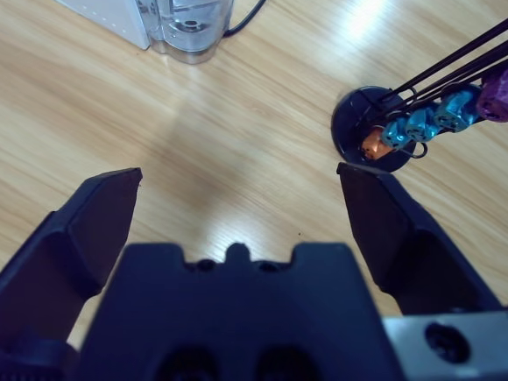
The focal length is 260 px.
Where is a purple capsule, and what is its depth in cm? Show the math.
Position in the image: (496, 101)
Endpoints: (495, 74), (495, 121)
Span in pixels = 121 - 74 = 47 px
True span ~ 3.0 cm
Distance from the camera = focal length * true span / span in pixels = 260 * 3.0 / 47 = 16.6 cm
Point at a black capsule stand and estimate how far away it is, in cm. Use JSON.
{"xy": [370, 107], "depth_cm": 31.7}
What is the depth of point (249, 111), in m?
0.308
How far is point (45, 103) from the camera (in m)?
0.277
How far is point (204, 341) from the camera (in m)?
0.044
